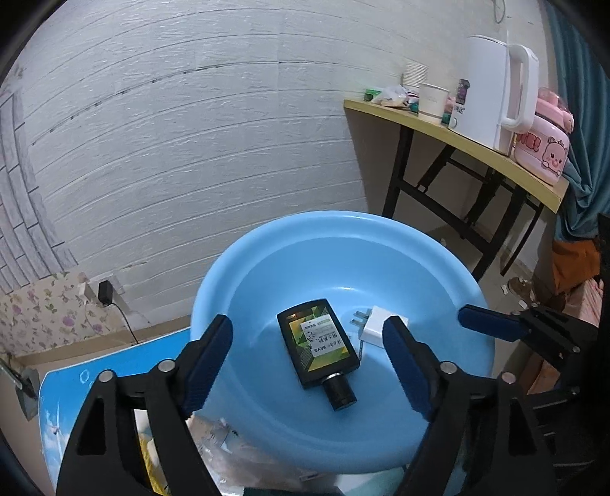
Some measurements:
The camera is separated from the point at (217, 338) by 9.2 cm.
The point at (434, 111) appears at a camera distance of 36.8 cm.
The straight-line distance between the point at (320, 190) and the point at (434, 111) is 43.3 cm.
